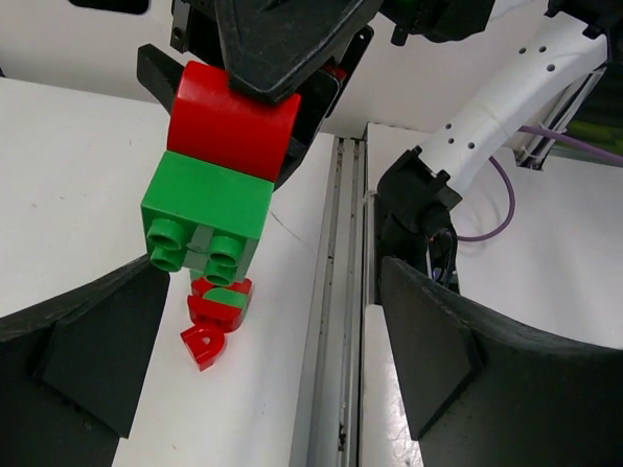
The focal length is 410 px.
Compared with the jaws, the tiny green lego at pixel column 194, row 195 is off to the left.
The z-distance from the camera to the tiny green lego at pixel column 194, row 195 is 4 in.
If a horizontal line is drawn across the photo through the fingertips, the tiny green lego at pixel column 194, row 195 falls above it.
